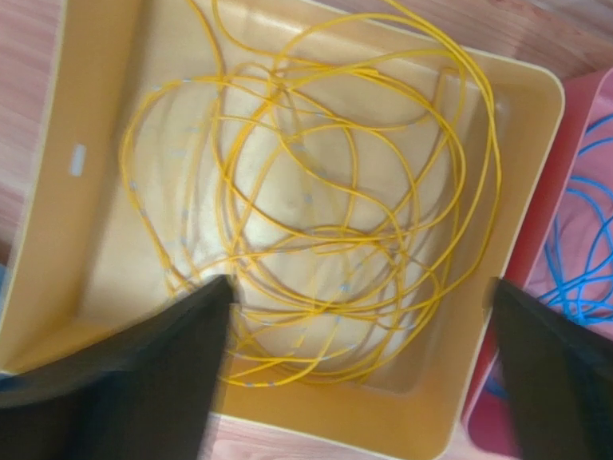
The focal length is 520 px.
Question: How far left or right should I steer the arm to line up with the shallow yellow plastic tray at (85, 271)?
Answer: About 14.2 centimetres left, I think.

Question: How much reach is still needed along the approach axis to get level with the shallow yellow plastic tray at (85, 271)?
Answer: Roughly 6.8 centimetres.

